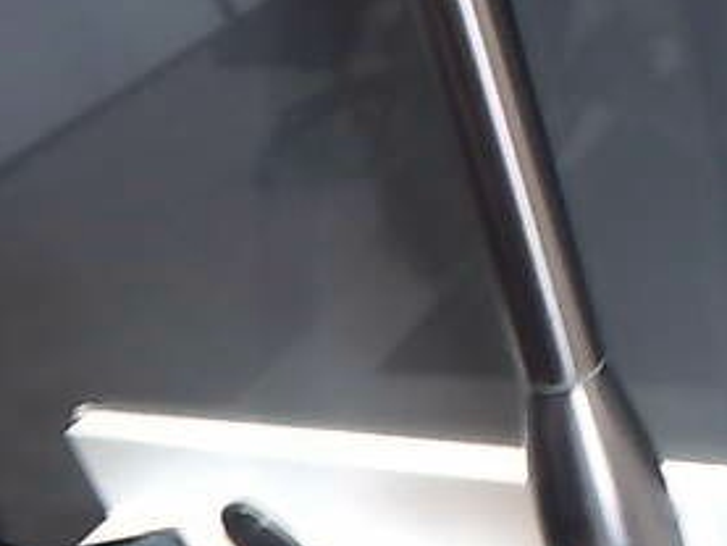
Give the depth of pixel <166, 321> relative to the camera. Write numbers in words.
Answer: fifty-one centimetres
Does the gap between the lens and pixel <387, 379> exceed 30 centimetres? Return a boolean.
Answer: true
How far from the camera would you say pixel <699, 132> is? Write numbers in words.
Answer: thirty-four centimetres
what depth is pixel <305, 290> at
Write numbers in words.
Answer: forty-five centimetres
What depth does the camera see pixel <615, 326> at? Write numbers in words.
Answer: thirty-eight centimetres
